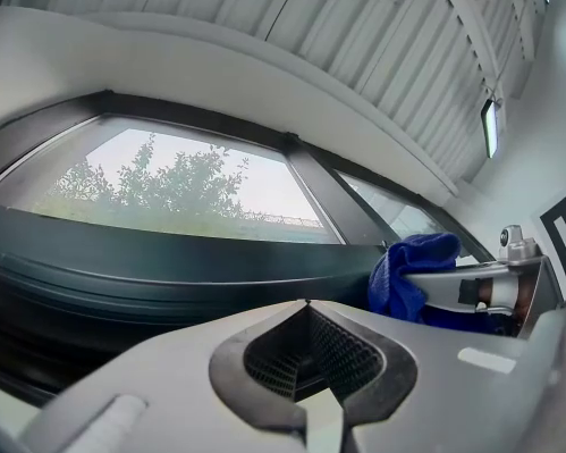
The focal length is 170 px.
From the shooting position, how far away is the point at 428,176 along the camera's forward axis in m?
1.388

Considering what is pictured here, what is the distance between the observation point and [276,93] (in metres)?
0.691

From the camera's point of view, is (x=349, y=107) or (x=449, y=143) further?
(x=449, y=143)

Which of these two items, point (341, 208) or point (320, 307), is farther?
point (341, 208)

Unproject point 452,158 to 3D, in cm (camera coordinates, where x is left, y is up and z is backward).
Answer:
(-224.7, 92.2, -155.5)

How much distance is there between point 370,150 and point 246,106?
848mm

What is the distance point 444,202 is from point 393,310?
9.279 ft

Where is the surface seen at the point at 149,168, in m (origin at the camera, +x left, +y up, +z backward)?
(0.423, 0.175, -0.459)

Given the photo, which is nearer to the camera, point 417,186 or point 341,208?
point 341,208

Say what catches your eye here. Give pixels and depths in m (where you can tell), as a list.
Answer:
- cloth (405, 268): 0.133 m
- crossbar (111, 265)

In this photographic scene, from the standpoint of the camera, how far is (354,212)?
39.1 centimetres

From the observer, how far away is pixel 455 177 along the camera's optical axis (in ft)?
6.029

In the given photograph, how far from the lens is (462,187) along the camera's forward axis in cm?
180.9

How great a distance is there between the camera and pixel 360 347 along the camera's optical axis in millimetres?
60

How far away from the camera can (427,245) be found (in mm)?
123

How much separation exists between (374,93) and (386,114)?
0.710 feet

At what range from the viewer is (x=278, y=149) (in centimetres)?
82.6

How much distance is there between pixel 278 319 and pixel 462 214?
2908 millimetres
